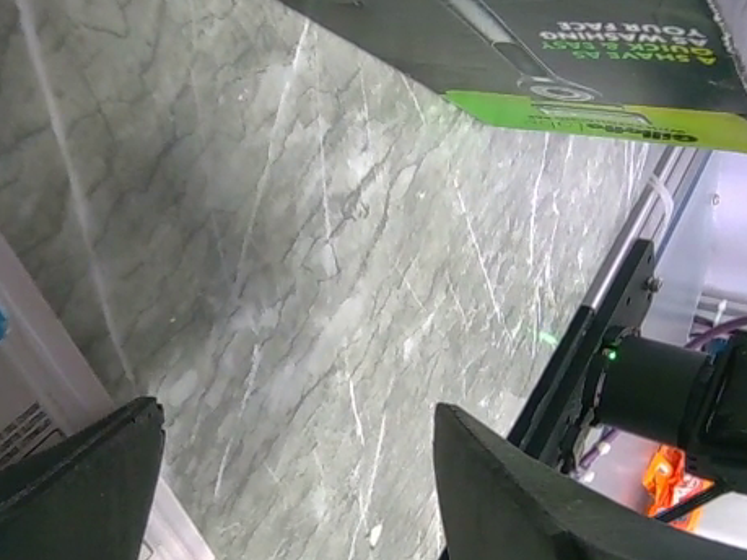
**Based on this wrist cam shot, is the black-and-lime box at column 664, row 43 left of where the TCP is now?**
no

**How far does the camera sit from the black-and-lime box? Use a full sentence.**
The range from the camera to the black-and-lime box is 4.9in.

